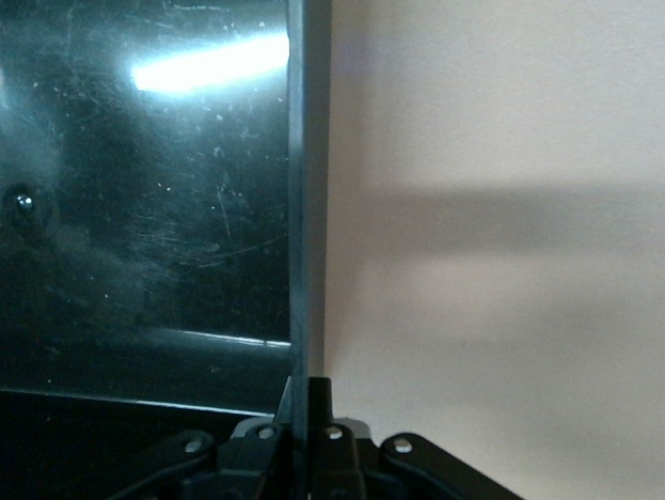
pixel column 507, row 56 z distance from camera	169 millimetres
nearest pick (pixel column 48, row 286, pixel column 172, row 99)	pixel column 172, row 99
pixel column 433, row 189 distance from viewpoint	187 millimetres
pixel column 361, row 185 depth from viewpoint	191 millimetres
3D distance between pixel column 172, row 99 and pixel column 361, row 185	90 millimetres
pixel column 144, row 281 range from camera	202 millimetres
